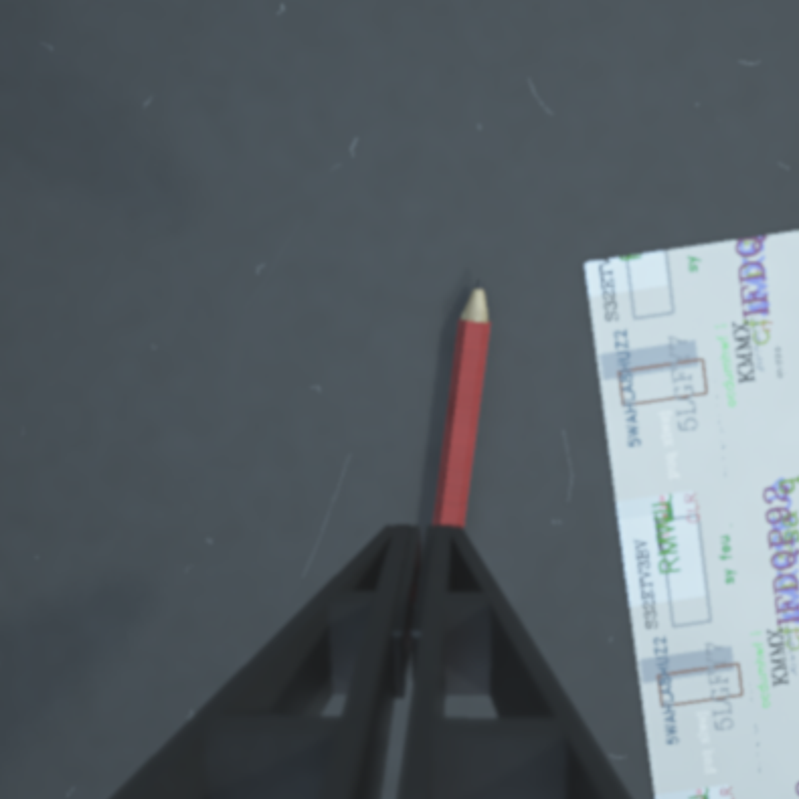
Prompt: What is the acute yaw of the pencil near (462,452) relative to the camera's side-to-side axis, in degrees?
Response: 83

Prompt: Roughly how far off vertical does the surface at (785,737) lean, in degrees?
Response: 90

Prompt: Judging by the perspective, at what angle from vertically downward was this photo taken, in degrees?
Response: 11

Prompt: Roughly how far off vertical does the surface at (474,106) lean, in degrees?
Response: 90

